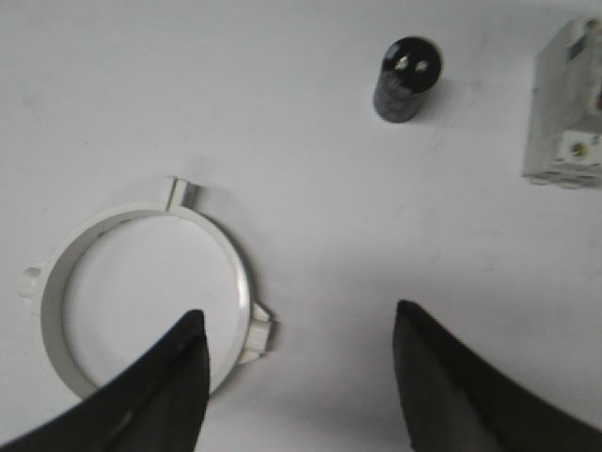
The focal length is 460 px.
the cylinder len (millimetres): 52
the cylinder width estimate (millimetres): 26
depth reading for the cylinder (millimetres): 235
